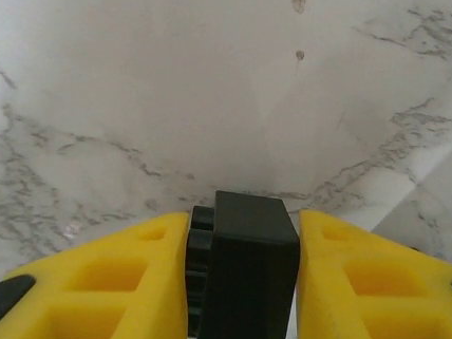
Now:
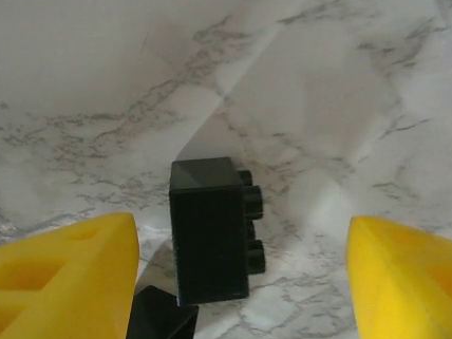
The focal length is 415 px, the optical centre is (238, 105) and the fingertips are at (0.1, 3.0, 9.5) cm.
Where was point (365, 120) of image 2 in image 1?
out of view
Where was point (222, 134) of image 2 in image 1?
[410, 223]
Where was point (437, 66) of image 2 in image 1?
out of view
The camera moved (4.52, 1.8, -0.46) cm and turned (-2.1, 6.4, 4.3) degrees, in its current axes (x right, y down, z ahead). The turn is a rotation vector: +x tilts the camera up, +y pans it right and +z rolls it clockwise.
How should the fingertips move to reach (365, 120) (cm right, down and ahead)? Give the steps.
Same point in image 1: out of view, so can't triangulate
Depth ≈ 14.1 cm
Right of the camera = (x - centre x) * depth / focal length = (365 - 238) * 14.1 / 415 = 4.3 cm
Down from the camera = (y - centre y) * depth / focal length = (120 - 105) * 14.1 / 415 = 0.5 cm
From the fingertips = (right, down, depth) - fingertips = (4.3, 0.5, 14.1) - (0.1, 3.0, 9.5) = (4.2, -2.5, 4.6) cm
Would the fingertips close on that exact spot? no
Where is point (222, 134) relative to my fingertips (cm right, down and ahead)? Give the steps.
Same point in image 1: (410, 223)
Lens distortion: small
Corrected for the turn = (410, 223) rotated by (2.1, -6.4, -4.3) degrees = (364, 192)
Disparity in x = 364 - 222 = 142 px
Pixels from centre = 364 - 238 = 126 px
Depth = (focal length * move right - pixels from centre * move ahead) / disparity = (415 * 4.52 - 126 * (-0.46)) / 142 = (1875.8 - (-57.96)) / 142 = 1933.76 / 142 = 13.6 cm
Right of the camera = (x - centre x) * depth / focal length = (222 - 238) * 13.6 / 415 = -0.5 cm
Down from the camera = (y - centre y) * depth / focal length = (134 - 105) * 13.6 / 415 = 1.0 cm
From the fingertips = (right, down, depth) - fingertips = (-0.5, 1.0, 13.6) - (0.1, 3.0, 9.5) = (-0.6, -2.0, 4.1) cm
Would the fingertips close on that exact spot? no
